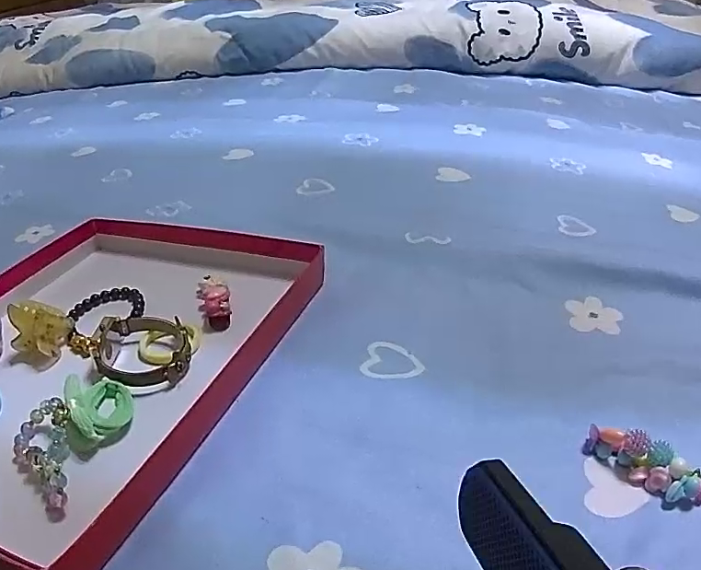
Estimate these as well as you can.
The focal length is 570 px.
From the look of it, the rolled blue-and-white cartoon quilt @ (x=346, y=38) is 102.3 cm from the camera.
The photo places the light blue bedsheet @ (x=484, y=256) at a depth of 42.4 cm.
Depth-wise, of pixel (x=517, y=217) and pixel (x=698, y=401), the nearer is pixel (x=698, y=401).
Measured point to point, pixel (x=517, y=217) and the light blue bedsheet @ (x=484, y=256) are 8.2 cm apart.
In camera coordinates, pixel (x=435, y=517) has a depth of 22.3 cm.
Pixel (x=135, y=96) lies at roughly 96.3 cm from the camera.
